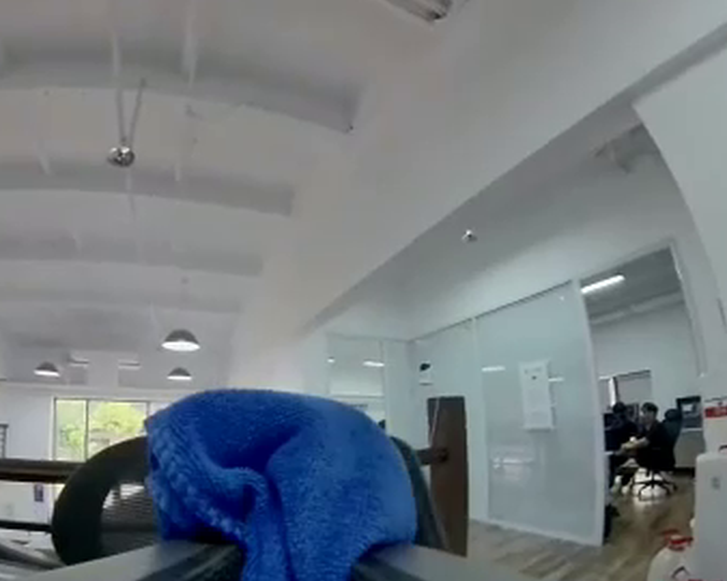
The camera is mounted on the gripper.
Query: Give me the depth of pixel x=93, y=145.
Result: I'd estimate 2.51m.
Query: I want to know how far pixel x=147, y=285 is from the camera.
Result: Around 4.40m.
Query: Can you tell how far pixel x=519, y=420 is from the camera?
Result: Roughly 3.16m.
Query: What's the straight distance from pixel x=396, y=78 over to pixel x=497, y=491?
Result: approx 3.87m
Query: Quick one: depth of pixel x=396, y=78?
Result: Pixel x=396, y=78 sits about 2.31m away.
